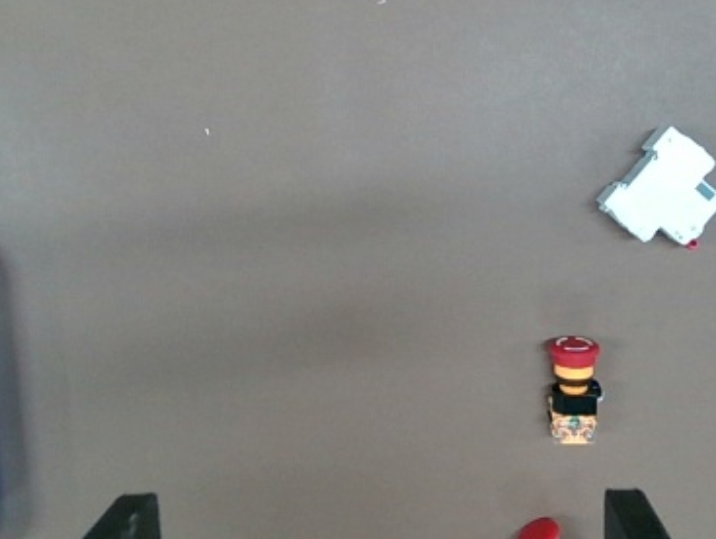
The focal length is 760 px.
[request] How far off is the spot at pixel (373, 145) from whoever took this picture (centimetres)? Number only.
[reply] 57.8
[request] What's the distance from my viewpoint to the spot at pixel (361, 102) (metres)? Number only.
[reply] 0.573
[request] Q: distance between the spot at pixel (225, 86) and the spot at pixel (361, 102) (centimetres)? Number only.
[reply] 10.6
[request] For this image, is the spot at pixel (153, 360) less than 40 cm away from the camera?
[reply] Nope.
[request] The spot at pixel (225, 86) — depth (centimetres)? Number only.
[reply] 58.5
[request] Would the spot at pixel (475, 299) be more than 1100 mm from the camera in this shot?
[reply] Nope.
